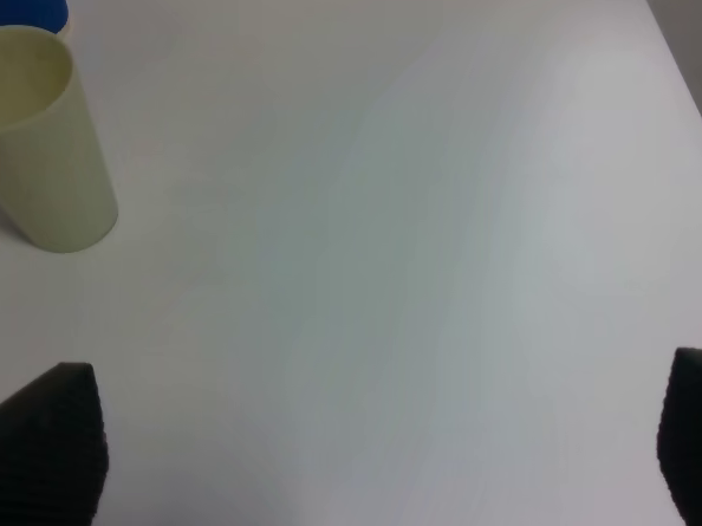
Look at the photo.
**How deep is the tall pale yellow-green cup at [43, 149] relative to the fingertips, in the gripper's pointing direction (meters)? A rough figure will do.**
Something like 0.22 m.

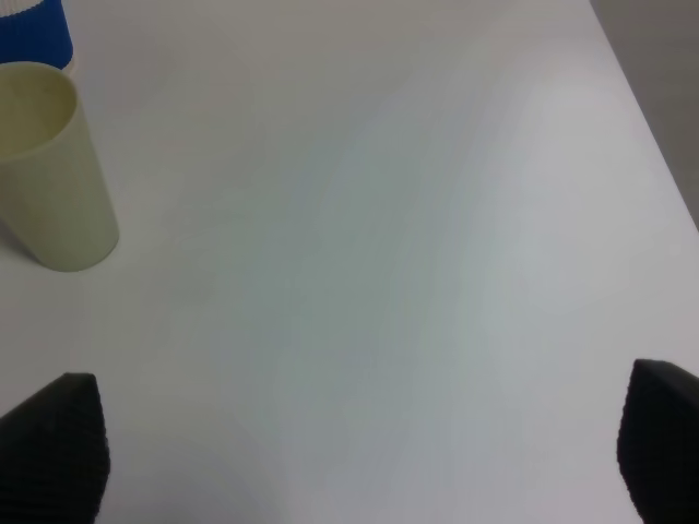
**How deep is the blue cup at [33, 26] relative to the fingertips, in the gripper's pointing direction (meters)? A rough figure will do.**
Something like 0.36 m.

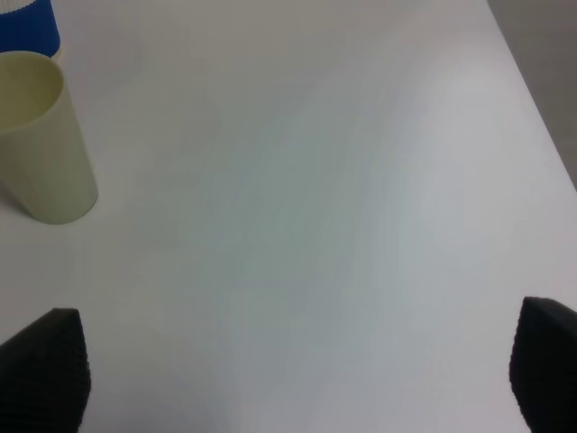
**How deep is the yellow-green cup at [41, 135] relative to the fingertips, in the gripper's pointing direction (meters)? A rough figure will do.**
Something like 0.22 m.

